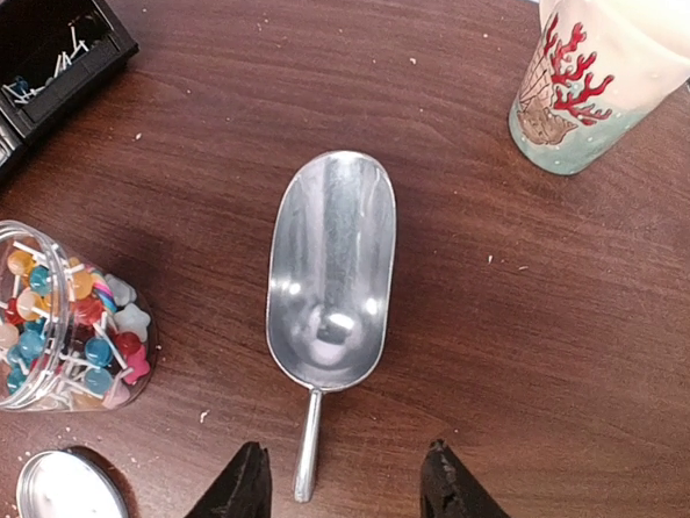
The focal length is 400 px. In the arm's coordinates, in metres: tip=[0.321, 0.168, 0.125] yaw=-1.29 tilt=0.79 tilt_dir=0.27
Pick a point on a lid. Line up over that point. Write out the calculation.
Lid: pixel (65, 493)
Spot straight below the gripper: (343, 428)
Error right in the image ≈ -0.178 m
Error up in the image ≈ -0.060 m
Image right, in the arm's axes = (cos(yaw), sin(yaw)) = (cos(-1.29), sin(-1.29)) = (0.277, -0.961)
Image up, in the arm's axes = (-sin(yaw), cos(yaw)) = (0.961, 0.277)
Move = error right × image right + error up × image up = -0.178 × (0.277, -0.961) + (-0.060) × (0.961, 0.277) = (-0.107, 0.154) m
New position = tip + move = (0.321, 0.168) + (-0.107, 0.154) = (0.214, 0.322) m
Distance to move = √((-0.107)² + 0.154²) = 0.188 m
Lined up before moving (within 0.02 m)? 0.188 ≥ 0.02, so no
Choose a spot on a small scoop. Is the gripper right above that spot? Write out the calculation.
Small scoop: pixel (336, 223)
Spot straight below the gripper: (343, 428)
Error right in the image ≈ -0.001 m
Error up in the image ≈ 0.096 m
Image right, in the arm's axes = (cos(yaw), sin(yaw)) = (cos(-1.29), sin(-1.29)) = (0.277, -0.961)
Image up, in the arm's axes = (-sin(yaw), cos(yaw)) = (0.961, 0.277)
Move = error right × image right + error up × image up = -0.001 × (0.277, -0.961) + 0.096 × (0.961, 0.277) = (0.092, 0.028) m
New position = tip + move = (0.321, 0.168) + (0.092, 0.028) = (0.413, 0.196) m
Distance to move = √(0.092² + 0.028²) = 0.096 m
Lined up (within 0.02 m)? 0.096 ≥ 0.02, so no
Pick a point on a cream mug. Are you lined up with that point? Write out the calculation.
Cream mug: pixel (617, 48)
Spot straight below the gripper: (343, 428)
Error right in the image ≈ 0.139 m
Error up in the image ≈ 0.160 m
Image right, in the arm's axes = (cos(yaw), sin(yaw)) = (cos(-1.29), sin(-1.29)) = (0.277, -0.961)
Image up, in the arm's axes = (-sin(yaw), cos(yaw)) = (0.961, 0.277)
Move = error right × image right + error up × image up = 0.139 × (0.277, -0.961) + 0.160 × (0.961, 0.277) = (0.192, -0.089) m
New position = tip + move = (0.321, 0.168) + (0.192, -0.089) = (0.513, 0.079) m
Distance to move = √(0.192² + (-0.089)²) = 0.212 m
Lined up (within 0.02 m)? 0.212 ≥ 0.02, so no
